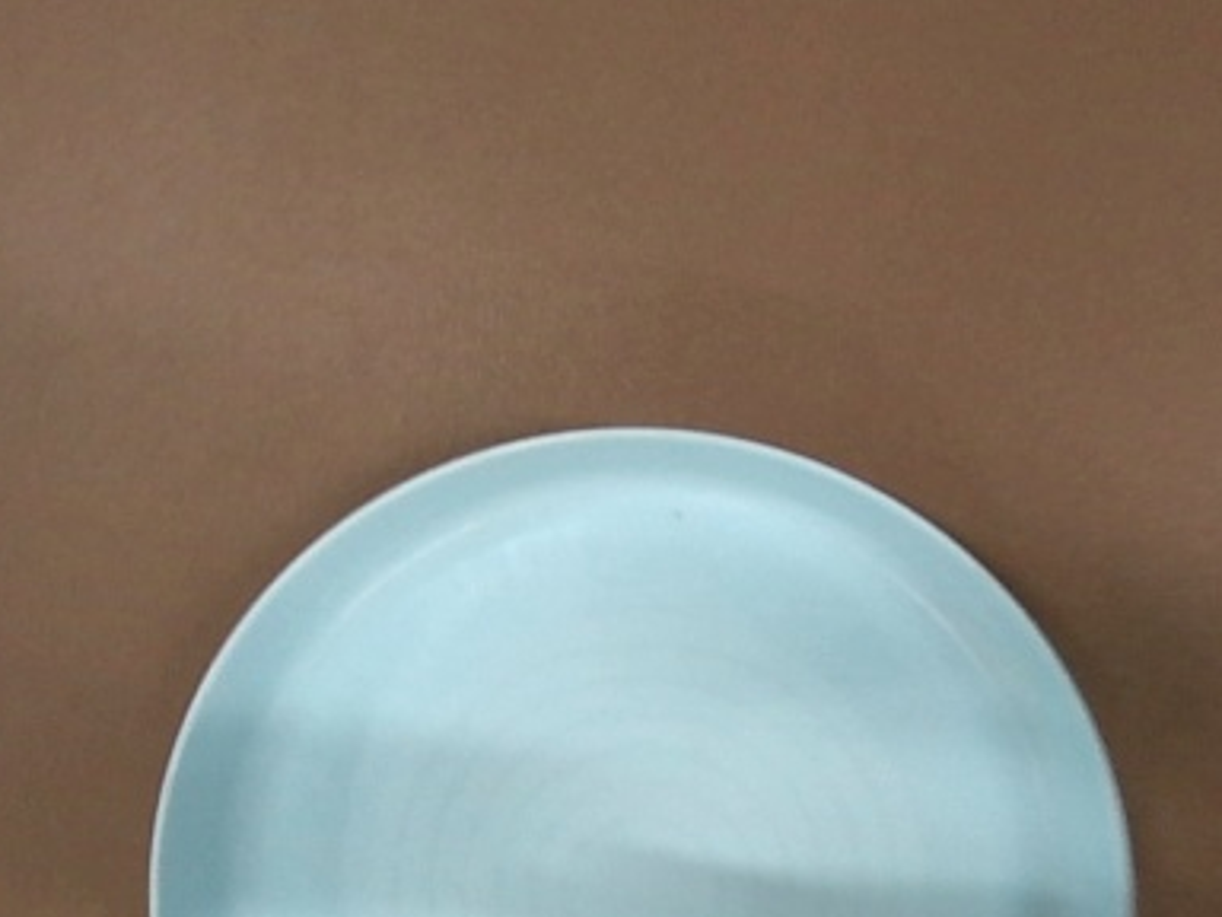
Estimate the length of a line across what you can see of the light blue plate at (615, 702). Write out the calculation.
Physical size ≈ 17.6 cm
Edge pixels: (175, 754), (1110, 771)
Apparent size = sqrt((1110 - 175)^2 + (771 - 754)^2) = 935 px
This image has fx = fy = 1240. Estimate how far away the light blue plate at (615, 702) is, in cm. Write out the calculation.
Distance = focal length * physical size / apparent size = 1240 * 17.6 / 935 = 23.3 cm
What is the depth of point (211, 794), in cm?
23.7
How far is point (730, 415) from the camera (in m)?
0.242
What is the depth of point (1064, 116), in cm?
23.6
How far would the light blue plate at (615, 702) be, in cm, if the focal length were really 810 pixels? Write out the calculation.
Distance = focal length * physical size / apparent size = 810 * 17.6 / 935 = 15.2 cm
